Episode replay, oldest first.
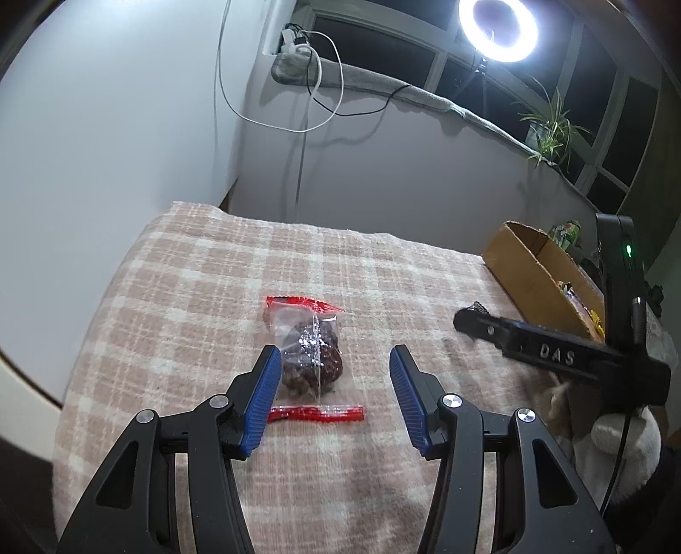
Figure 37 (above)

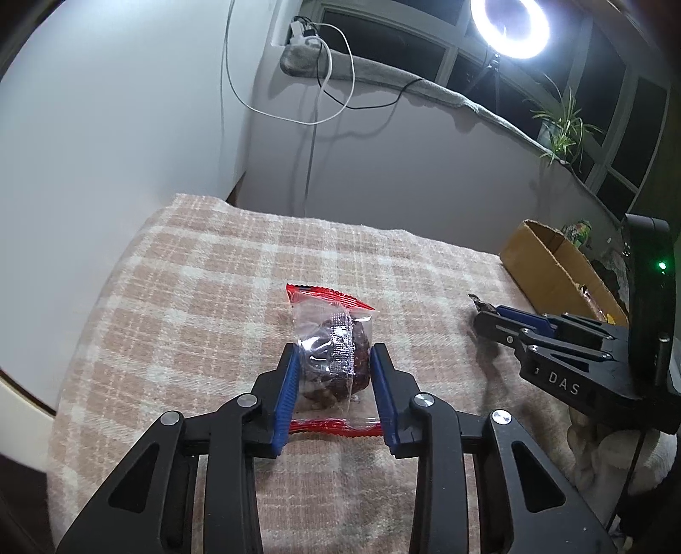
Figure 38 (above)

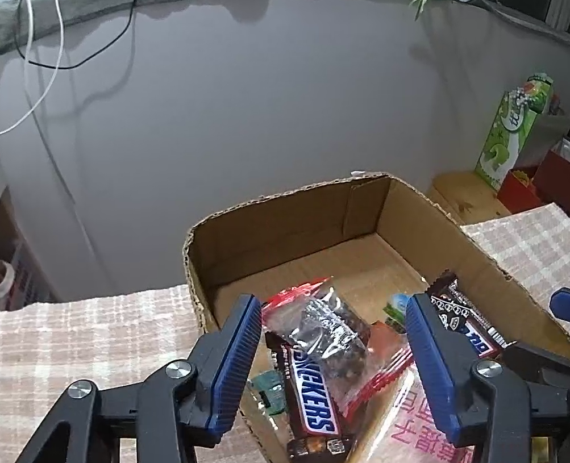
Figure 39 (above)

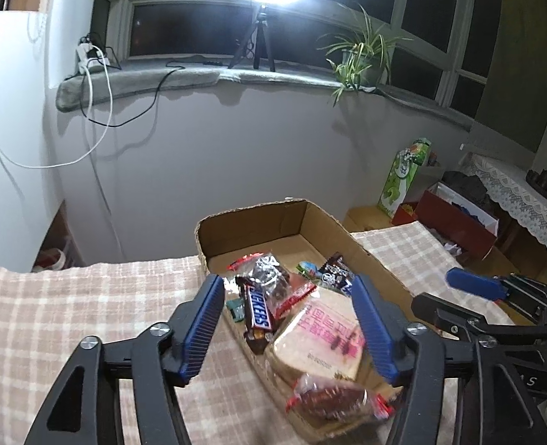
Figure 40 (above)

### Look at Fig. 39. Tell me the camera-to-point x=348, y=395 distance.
15.8 centimetres

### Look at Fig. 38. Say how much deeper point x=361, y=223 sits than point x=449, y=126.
19.5 centimetres

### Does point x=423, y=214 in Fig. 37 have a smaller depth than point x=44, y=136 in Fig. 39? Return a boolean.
false

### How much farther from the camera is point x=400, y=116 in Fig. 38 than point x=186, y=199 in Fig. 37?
19.9 centimetres

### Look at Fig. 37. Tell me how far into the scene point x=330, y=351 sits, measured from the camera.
13.9 centimetres

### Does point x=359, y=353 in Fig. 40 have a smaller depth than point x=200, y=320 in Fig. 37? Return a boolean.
false

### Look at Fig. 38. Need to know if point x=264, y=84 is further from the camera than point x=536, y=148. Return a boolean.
false

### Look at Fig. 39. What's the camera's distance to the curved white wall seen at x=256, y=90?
54.5 centimetres

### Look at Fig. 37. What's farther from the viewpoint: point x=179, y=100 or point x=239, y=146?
point x=239, y=146

